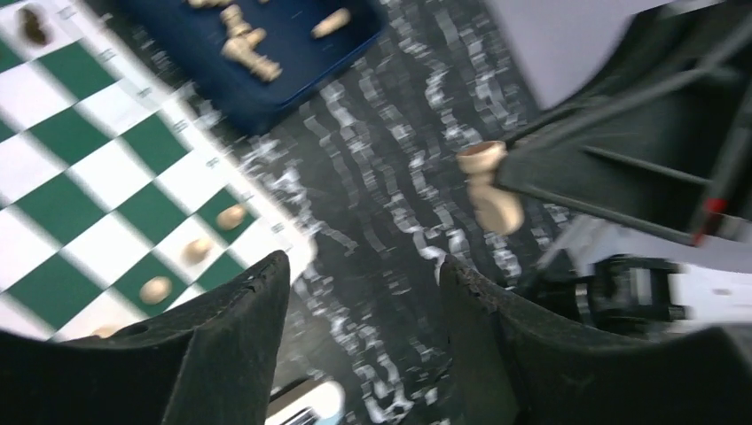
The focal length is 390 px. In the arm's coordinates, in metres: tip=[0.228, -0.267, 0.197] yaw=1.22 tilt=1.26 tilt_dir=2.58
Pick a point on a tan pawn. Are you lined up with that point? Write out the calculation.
Tan pawn: pixel (499, 216)
Where the gripper would land if lowered vertically: (232, 301)
Offset right in the image ~ 0.043 m
Offset up in the image ~ 0.018 m
Image right, in the arm's axes = (cos(yaw), sin(yaw)) = (cos(1.22), sin(1.22)) = (0.344, 0.939)
Image up, in the arm's axes = (-sin(yaw), cos(yaw)) = (-0.939, 0.344)
Move = offset right * image right + offset up * image up = 0.043 * (0.344, 0.939) + 0.018 * (-0.939, 0.344) = (-0.002, 0.047) m
Target = tip + move = (0.228, -0.267) + (-0.002, 0.047) = (0.226, -0.220) m
Length of the move = sqrt((-0.002)**2 + 0.047**2) = 0.047 m
Lined up (within 0.02 m)? 0.047 >= 0.02, so no
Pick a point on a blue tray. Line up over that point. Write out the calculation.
Blue tray: pixel (186, 28)
Where the gripper would land if lowered vertically: (232, 301)
Offset right in the image ~ -0.067 m
Offset up in the image ~ 0.184 m
Image right, in the arm's axes = (cos(yaw), sin(yaw)) = (cos(1.22), sin(1.22)) = (0.344, 0.939)
Image up, in the arm's axes = (-sin(yaw), cos(yaw)) = (-0.939, 0.344)
Move = offset right * image right + offset up * image up = -0.067 * (0.344, 0.939) + 0.184 * (-0.939, 0.344) = (-0.196, 0.000) m
Target = tip + move = (0.228, -0.267) + (-0.196, 0.000) = (0.032, -0.267) m
Length of the move = sqrt((-0.196)**2 + 0.000**2) = 0.196 m
Lined up to begin with (within 0.02 m)? 0.196 >= 0.02, so no
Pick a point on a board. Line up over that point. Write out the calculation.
Board: pixel (121, 181)
Where the gripper would land if lowered vertically: (232, 301)
Offset right in the image ~ -0.087 m
Offset up in the image ~ 0.078 m
Image right, in the arm's axes = (cos(yaw), sin(yaw)) = (cos(1.22), sin(1.22)) = (0.344, 0.939)
Image up, in the arm's axes = (-sin(yaw), cos(yaw)) = (-0.939, 0.344)
Move = offset right * image right + offset up * image up = -0.087 * (0.344, 0.939) + 0.078 * (-0.939, 0.344) = (-0.103, -0.055) m
Target = tip + move = (0.228, -0.267) + (-0.103, -0.055) = (0.125, -0.322) m
Length of the move = sqrt((-0.103)**2 + (-0.055)**2) = 0.117 m
Lined up to begin with (within 0.02 m)? 0.117 >= 0.02, so no
